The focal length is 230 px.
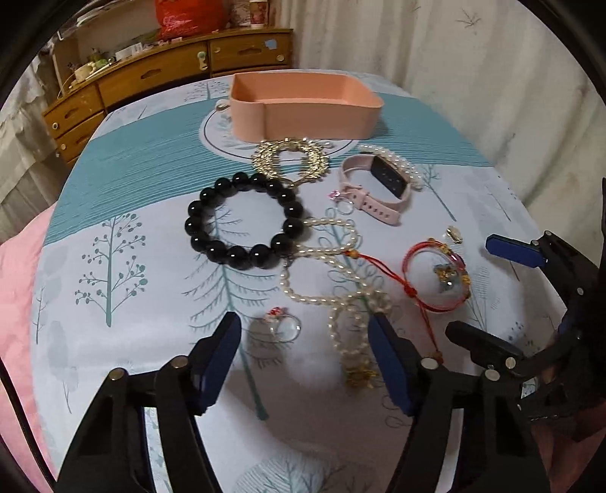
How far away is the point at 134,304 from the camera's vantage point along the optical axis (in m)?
0.131

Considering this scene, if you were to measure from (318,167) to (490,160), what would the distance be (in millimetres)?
351

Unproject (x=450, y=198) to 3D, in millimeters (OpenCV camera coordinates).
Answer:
(162, -64, 211)

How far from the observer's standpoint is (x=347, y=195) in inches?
7.19

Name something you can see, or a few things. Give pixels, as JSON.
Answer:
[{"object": "small ring", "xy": [285, 326]}, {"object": "pearl strand", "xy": [333, 281]}]

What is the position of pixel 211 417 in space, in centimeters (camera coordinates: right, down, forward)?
(-5.3, 9.3, 10.4)

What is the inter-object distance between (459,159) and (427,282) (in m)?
0.235

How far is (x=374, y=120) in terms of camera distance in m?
0.223

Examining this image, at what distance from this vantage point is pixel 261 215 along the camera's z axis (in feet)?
0.578

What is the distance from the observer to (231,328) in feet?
0.327

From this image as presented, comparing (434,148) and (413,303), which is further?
(434,148)

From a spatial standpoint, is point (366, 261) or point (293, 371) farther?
point (366, 261)

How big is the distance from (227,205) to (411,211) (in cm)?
16.1

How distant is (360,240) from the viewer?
0.562 ft

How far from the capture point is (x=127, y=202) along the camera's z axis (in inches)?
6.94

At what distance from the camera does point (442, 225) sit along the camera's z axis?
0.189 metres

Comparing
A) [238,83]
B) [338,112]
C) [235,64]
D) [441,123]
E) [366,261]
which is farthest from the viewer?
[235,64]

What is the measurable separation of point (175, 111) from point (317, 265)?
33.1 centimetres
